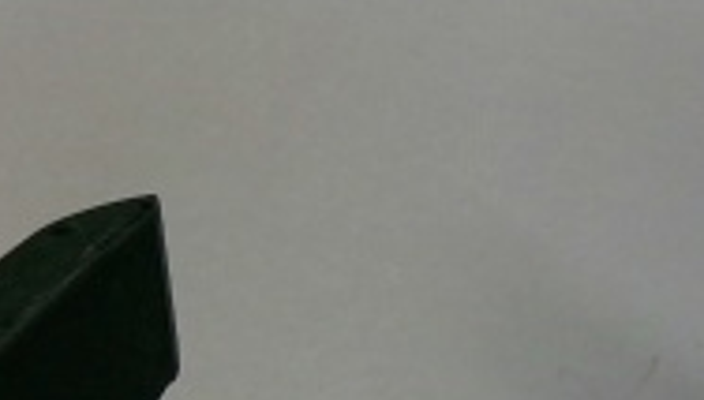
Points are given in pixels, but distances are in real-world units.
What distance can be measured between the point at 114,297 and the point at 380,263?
106 millimetres

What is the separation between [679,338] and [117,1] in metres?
0.225

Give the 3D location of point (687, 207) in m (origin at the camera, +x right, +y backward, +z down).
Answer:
(0.072, -0.165, 0.002)

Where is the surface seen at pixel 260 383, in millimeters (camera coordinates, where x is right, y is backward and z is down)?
(-18, -177, 38)

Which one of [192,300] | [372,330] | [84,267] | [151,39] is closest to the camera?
[84,267]

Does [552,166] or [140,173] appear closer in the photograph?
[552,166]

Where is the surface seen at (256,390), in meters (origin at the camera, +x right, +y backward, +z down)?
(-0.019, -0.176, 0.040)

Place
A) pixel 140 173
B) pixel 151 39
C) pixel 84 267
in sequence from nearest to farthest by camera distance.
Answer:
pixel 84 267, pixel 140 173, pixel 151 39

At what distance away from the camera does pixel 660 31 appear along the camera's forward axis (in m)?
0.198

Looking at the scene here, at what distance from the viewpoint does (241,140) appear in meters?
0.227

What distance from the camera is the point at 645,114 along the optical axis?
18.4 cm

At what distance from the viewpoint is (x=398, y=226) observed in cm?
19.0

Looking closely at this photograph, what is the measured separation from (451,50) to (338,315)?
8.3 centimetres

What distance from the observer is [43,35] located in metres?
0.295

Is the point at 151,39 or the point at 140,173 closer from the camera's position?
the point at 140,173

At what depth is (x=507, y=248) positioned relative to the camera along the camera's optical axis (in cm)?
17.5

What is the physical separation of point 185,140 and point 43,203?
0.042m

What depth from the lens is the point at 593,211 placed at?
173mm

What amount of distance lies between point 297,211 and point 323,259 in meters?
0.018

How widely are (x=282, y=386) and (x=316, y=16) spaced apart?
0.122m

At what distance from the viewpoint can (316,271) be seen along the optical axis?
190mm

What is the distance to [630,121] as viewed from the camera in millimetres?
185

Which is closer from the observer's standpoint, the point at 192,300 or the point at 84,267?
the point at 84,267
